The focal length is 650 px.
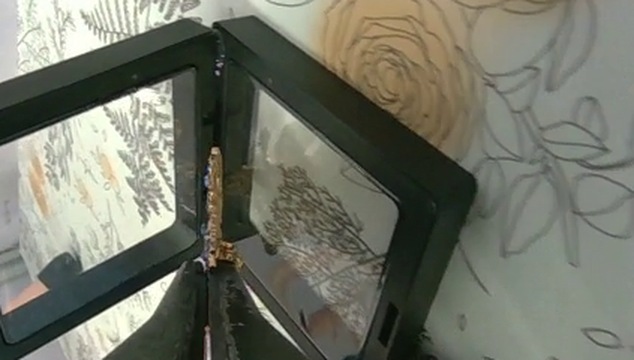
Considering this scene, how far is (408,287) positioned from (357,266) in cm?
2.4

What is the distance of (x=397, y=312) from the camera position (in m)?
0.128

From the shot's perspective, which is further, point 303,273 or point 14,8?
point 14,8

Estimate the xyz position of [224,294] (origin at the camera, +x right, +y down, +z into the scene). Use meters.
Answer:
(-0.018, 0.022, 0.120)

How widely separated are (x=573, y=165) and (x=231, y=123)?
0.277 ft

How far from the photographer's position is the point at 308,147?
0.145 meters

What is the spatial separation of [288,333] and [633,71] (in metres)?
0.105

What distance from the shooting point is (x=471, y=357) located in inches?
5.03

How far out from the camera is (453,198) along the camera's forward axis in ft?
0.351

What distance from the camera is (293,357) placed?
9.2cm

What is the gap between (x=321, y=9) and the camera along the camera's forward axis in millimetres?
129

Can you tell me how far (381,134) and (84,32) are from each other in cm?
17.6

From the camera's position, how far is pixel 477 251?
0.385ft

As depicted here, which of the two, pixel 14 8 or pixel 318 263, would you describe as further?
pixel 14 8

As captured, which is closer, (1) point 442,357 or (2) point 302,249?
(1) point 442,357

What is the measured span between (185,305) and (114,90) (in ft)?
0.158

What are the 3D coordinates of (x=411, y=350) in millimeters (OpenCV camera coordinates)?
(19, 35, 139)

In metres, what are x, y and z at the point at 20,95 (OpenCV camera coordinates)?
(-0.056, -0.016, 0.116)

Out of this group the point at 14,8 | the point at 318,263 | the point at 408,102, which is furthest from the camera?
the point at 14,8

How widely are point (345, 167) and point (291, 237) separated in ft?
0.110

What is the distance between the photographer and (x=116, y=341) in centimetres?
39.5

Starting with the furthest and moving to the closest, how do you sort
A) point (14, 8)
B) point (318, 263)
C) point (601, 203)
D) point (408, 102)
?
point (14, 8)
point (318, 263)
point (408, 102)
point (601, 203)

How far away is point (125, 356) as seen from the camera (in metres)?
0.089
